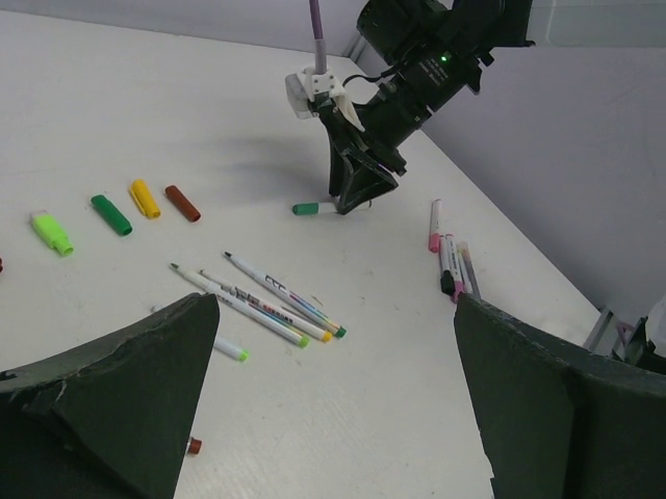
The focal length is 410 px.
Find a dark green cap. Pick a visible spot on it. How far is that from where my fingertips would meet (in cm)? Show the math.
Where the fingertips would meet: pixel (333, 303), depth ≈ 14.9 cm
Dark green cap: pixel (107, 210), depth ≈ 34.4 cm
Ahead = object depth − fingertip depth = 34.4 − 14.9 = 19.5 cm
Right of the fingertips ≈ -19.2 cm
Down from the fingertips ≈ -5.5 cm
Distance = √(ahead² + right² + down²) = √(19.5² + (-19.2)² + (-5.5)²) = 27.9 cm
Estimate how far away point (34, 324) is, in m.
0.271
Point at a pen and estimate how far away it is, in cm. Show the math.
Pixel: (264, 280)
Opposite edges: (225, 251), (344, 335)
Span in pixels = √((344 − 225)² + (335 − 251)²) = 146 px
Real span ≈ 13.6 cm
Distance from the camera = focal length × real span / span in pixels = 410 × 13.6 / 146 = 38.2 cm
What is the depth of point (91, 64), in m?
0.468
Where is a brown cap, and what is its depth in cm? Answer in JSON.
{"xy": [172, 191], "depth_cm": 39.1}
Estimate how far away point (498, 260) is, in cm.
62.0
